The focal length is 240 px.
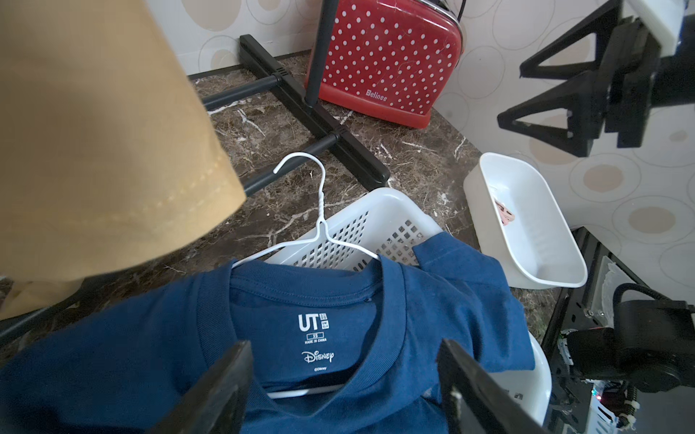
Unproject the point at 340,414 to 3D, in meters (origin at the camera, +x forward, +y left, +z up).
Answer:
(0.168, 0.003, -0.128)

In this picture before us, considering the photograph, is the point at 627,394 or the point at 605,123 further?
the point at 627,394

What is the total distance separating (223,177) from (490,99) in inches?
27.27

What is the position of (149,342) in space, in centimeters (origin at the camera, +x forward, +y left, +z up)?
(15.1, 12.2, -7.3)

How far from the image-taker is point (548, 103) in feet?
0.675

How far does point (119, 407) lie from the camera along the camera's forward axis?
0.135m

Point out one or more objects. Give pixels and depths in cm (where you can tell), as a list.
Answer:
- white hanger [319, 196]
- navy t-shirt [151, 339]: 15.2 cm

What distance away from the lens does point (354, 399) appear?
176mm

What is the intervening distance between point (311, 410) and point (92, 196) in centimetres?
16.7

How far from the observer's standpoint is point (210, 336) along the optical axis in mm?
161

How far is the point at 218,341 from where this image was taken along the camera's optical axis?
0.527ft

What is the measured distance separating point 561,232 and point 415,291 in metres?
0.400

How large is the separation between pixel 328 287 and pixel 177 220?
0.527 feet

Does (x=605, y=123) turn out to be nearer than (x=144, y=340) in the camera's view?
No

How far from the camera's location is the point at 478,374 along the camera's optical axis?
0.074 m

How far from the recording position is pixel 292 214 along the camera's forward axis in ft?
1.212

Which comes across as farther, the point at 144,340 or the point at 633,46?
the point at 633,46

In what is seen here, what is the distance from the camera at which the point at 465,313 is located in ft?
0.740
